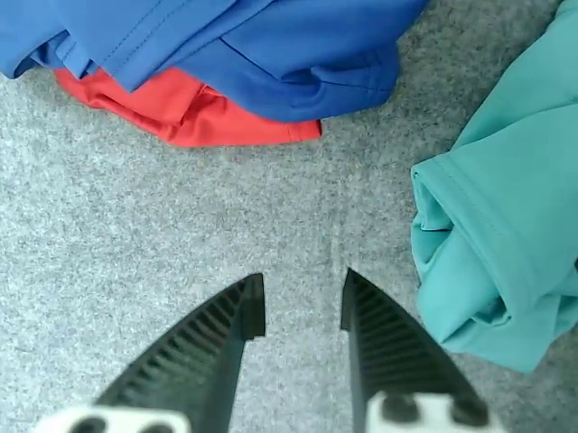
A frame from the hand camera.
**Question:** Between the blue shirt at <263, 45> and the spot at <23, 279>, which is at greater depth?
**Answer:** The spot at <23, 279>.

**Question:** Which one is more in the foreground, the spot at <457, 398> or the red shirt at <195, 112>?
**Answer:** The spot at <457, 398>.

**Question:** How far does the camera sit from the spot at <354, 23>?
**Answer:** 18 centimetres.

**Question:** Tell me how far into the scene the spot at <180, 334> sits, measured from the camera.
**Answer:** 10 centimetres.

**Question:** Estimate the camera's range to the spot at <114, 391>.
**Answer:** 8 centimetres.

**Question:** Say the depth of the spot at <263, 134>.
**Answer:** 23 centimetres.

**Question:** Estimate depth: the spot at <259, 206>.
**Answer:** 24 centimetres.

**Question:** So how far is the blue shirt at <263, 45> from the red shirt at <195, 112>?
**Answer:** 6 centimetres.

